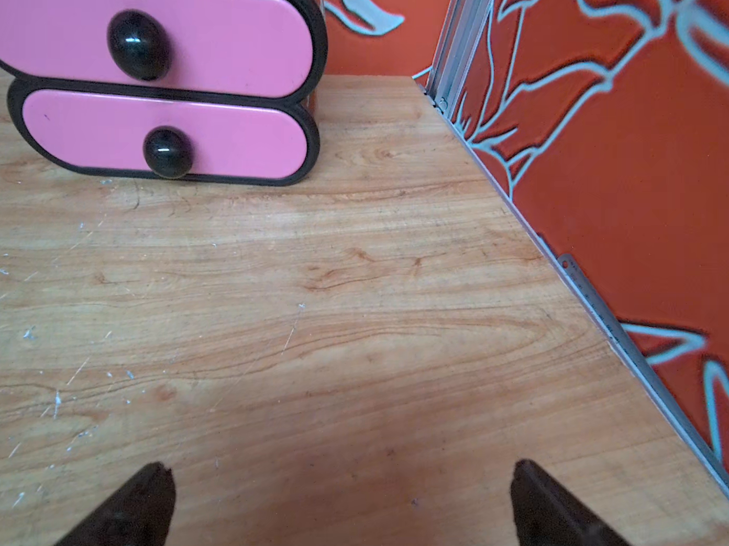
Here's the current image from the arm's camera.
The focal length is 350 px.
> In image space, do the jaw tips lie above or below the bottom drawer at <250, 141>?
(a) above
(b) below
(b) below
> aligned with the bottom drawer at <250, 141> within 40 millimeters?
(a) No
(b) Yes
(a) No
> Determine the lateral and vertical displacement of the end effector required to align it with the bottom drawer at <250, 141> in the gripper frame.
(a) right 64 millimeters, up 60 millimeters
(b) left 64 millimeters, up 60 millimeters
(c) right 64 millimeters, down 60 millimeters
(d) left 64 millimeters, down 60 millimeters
(b) left 64 millimeters, up 60 millimeters
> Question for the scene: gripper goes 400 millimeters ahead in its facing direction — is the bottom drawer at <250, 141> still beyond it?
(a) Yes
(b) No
(b) No
